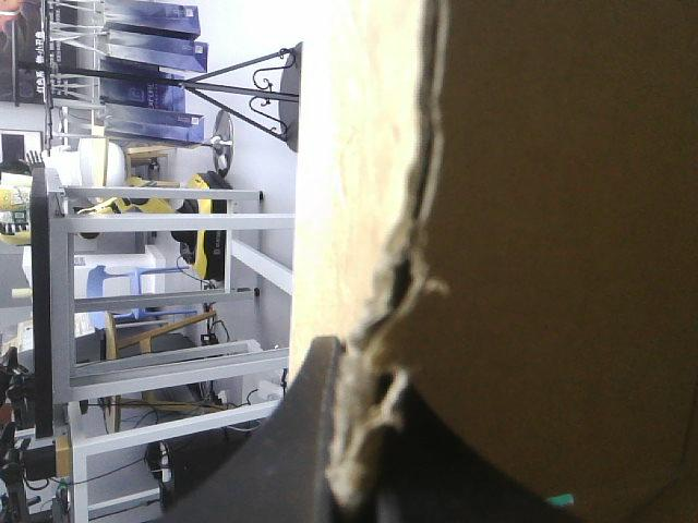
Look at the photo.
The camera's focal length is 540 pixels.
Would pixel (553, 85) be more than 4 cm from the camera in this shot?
Yes
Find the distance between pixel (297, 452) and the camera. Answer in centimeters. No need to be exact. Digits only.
7
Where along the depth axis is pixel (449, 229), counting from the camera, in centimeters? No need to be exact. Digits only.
9
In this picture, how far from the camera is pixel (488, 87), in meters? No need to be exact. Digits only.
0.09
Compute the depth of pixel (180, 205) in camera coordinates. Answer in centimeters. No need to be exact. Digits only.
342
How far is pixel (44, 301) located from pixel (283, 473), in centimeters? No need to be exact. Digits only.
143
